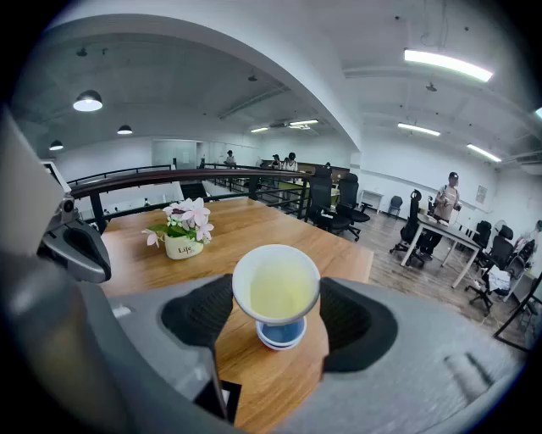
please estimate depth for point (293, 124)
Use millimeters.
4393mm
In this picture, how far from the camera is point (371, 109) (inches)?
104in
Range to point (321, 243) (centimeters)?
55cm
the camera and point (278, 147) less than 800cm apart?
Yes
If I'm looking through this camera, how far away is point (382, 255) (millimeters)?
1713mm
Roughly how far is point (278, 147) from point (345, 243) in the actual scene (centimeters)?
662cm
